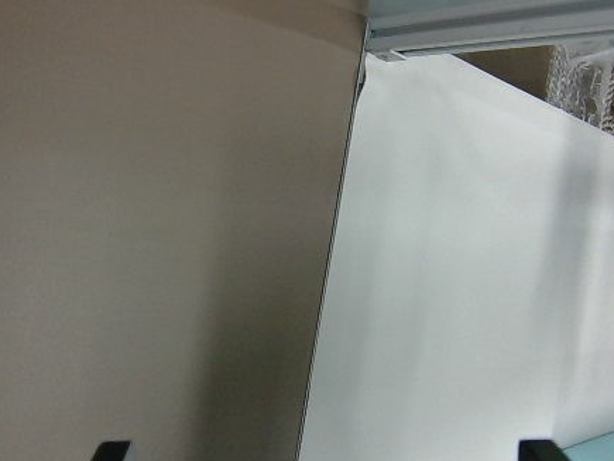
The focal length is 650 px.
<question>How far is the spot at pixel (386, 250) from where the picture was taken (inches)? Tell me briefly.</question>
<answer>Somewhere near 26.5 in.</answer>
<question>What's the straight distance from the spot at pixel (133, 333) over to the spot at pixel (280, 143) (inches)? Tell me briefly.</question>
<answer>approx 7.8 in</answer>
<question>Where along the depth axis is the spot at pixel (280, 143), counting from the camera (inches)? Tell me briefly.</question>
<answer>The depth is 21.7 in.</answer>
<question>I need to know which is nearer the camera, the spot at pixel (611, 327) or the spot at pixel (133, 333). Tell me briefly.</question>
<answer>The spot at pixel (133, 333) is closest.</answer>
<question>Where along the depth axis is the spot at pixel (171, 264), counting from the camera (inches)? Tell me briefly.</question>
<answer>19.5 in from the camera.</answer>
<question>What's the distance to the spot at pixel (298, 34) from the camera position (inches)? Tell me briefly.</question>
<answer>Maybe 21.5 in.</answer>
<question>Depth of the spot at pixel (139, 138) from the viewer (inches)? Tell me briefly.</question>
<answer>Roughly 18.1 in.</answer>
